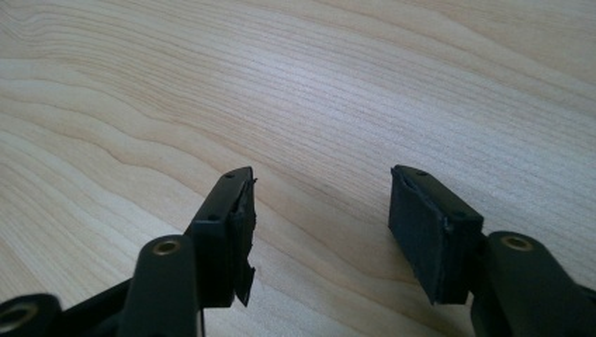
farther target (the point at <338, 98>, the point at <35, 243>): point at <35, 243>
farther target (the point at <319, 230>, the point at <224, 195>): point at <319, 230>
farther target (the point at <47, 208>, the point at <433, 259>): point at <47, 208>
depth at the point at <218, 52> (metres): 0.163
